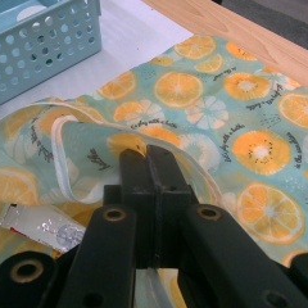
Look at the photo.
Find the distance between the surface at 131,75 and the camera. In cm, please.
About 32.1 cm.
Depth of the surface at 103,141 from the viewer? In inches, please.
Somewhere near 4.8 in.
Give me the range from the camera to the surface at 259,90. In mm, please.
Somewhere near 299 mm.
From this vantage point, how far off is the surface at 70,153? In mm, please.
The depth is 129 mm.
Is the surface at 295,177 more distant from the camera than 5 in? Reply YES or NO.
YES
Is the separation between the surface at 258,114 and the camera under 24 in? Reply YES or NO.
YES
